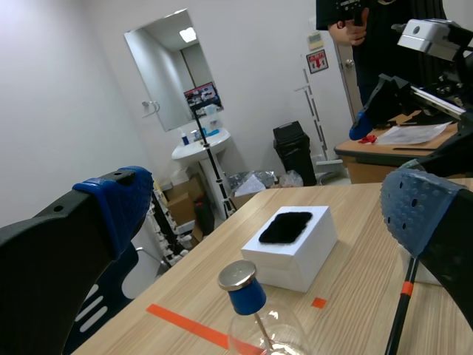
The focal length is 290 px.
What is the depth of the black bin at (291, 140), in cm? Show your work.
Real size ~ 26.0 cm
Opposite edges: (280, 157), (310, 152)
Size in pixels = sqrt((310 - 280)**2 + (157 - 152)**2) = 30 px
Depth = focal length * real size / size in pixels = 290 * 26.0 / 30 = 251.3 cm
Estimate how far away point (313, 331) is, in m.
0.40
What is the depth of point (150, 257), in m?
2.05
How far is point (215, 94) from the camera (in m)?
2.63
